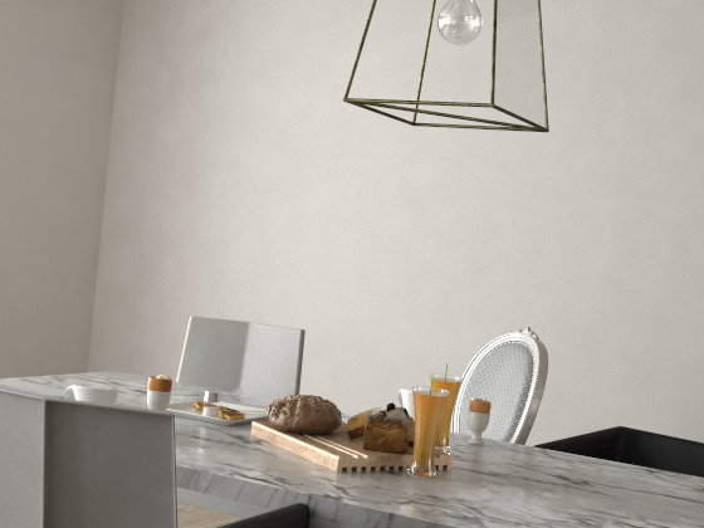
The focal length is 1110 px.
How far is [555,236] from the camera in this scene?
486 centimetres

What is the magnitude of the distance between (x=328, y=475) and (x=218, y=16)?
4.17 metres

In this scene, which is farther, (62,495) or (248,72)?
(248,72)

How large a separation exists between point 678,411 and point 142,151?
308 centimetres

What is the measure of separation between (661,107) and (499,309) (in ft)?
3.67

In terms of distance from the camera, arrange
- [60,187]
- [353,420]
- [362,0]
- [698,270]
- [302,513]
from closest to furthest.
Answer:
[302,513] → [353,420] → [698,270] → [362,0] → [60,187]

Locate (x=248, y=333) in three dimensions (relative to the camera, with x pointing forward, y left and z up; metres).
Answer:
(3.39, 0.31, -0.21)

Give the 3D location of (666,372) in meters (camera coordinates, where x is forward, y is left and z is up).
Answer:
(4.59, -1.32, -0.45)

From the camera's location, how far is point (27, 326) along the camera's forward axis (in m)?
5.68

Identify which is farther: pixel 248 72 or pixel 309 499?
pixel 248 72

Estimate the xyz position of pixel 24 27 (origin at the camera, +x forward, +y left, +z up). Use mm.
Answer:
(5485, 1576, 1141)

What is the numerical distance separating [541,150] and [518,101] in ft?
9.41

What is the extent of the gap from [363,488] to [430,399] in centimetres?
22

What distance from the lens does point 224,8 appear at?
5.75 meters

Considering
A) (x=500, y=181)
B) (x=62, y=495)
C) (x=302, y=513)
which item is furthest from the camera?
(x=500, y=181)

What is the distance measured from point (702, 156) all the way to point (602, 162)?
1.38ft

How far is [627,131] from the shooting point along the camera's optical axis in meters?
4.72

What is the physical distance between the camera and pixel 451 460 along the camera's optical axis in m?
2.16

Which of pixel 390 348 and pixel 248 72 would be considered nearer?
pixel 390 348

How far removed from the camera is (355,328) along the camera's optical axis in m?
5.31

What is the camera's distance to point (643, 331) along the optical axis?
4.65 m

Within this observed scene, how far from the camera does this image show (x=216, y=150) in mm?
5742

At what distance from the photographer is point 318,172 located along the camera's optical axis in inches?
214
